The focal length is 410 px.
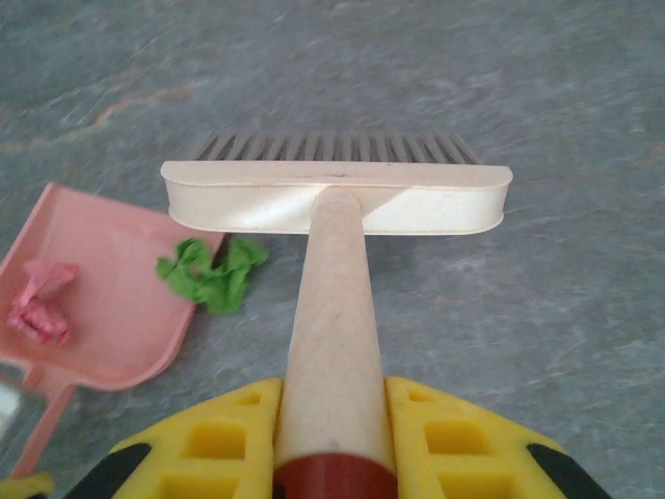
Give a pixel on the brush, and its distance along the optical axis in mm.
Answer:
(336, 197), 163 mm

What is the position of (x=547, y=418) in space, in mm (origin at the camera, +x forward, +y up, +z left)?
(274, -117, -143)

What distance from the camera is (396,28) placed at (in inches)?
13.56

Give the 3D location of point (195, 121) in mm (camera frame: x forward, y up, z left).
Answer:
(327, 101, 114)

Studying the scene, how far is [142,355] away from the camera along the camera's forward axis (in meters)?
0.29

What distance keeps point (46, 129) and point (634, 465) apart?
19.65 inches

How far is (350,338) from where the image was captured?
0.09 meters

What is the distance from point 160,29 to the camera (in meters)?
0.35

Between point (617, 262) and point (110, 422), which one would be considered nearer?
point (110, 422)

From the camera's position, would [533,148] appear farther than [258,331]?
Yes

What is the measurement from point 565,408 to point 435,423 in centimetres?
25.8

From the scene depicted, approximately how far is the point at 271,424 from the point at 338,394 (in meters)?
0.01

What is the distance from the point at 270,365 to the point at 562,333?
20.8 cm

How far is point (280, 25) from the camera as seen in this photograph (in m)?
0.35

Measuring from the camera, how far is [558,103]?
1.072 feet

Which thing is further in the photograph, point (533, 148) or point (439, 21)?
point (439, 21)

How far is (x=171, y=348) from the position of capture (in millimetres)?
275

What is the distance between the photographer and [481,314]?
0.951 feet
